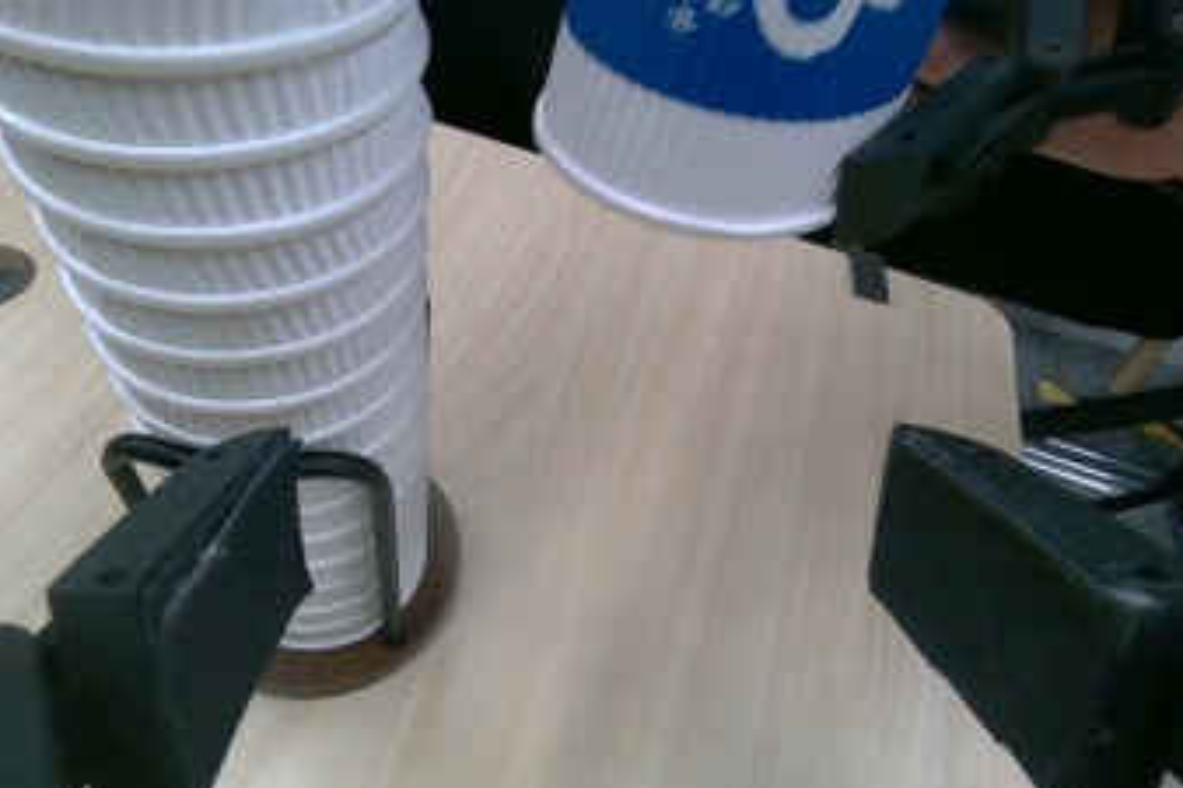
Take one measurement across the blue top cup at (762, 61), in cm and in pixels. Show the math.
Actual size ≈ 5.6 cm
Edges: (603, 61), (918, 61)
Apparent size = 918 - 603 = 315 px
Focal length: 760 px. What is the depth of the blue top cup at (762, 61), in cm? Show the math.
Depth = focal length × actual size / apparent size = 760 × 5.6 / 315 = 13.5 cm
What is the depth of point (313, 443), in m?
0.17
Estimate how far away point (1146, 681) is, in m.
0.06
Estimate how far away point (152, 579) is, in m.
0.07
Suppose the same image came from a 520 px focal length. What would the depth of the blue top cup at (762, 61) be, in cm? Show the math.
Depth = focal length × actual size / apparent size = 520 × 5.6 / 315 = 9.2 cm
